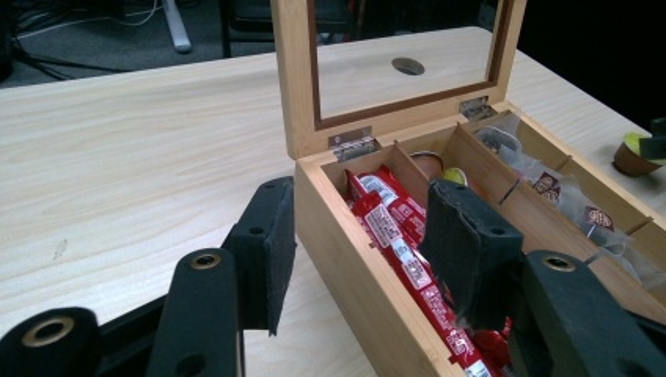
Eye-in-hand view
- Please work out how wide the hinge at column 352, row 145 is. Measure in meters.
- The span of the hinge at column 352, row 145 from edge to edge is 0.019 m.
- At what distance from the camera does the box appear? Measure in meters.
- From the lens, the box is about 0.283 m away.
- how far away is the box at column 437, row 99 from the hinge at column 352, row 145
Measure in meters.
- From the hinge at column 352, row 145 to the box at column 437, row 99 it is 0.089 m.
